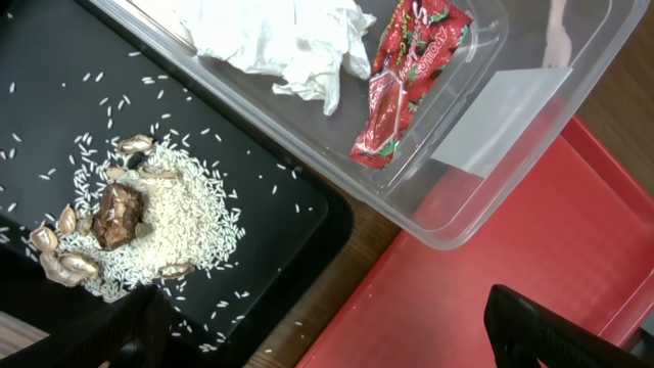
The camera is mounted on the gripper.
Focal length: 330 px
Q: From the camera's viewpoint, is the point at (622, 167) closer in than the point at (106, 125)?
A: no
Q: Estimate the camera's range to the point at (313, 93). (in cm) Round it.
A: 22
Q: The point at (95, 251): how much farther than the point at (548, 143) (cm)? Round it.
A: 7
Q: What's the z-distance of the point at (65, 132) from the camera (cm)? Round it.
A: 23
